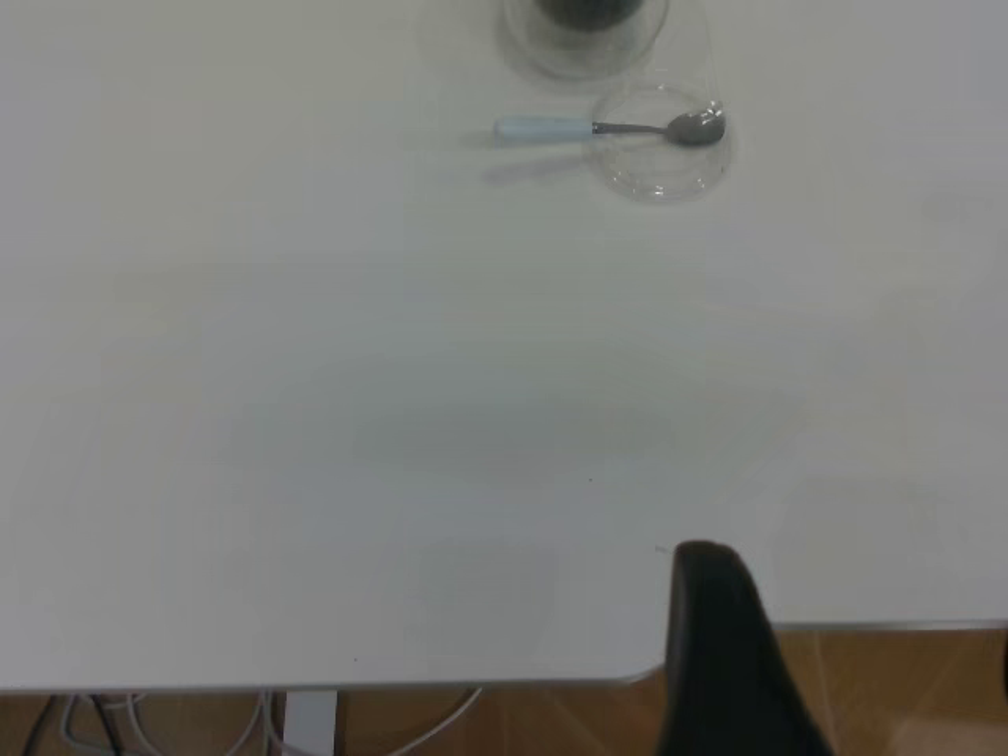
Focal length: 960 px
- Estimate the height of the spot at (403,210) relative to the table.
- 0.0 cm.
